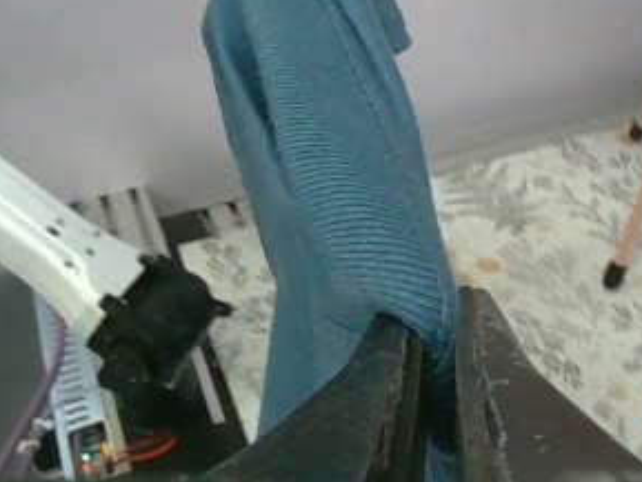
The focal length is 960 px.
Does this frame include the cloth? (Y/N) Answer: Y
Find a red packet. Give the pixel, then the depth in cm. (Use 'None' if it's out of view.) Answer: None
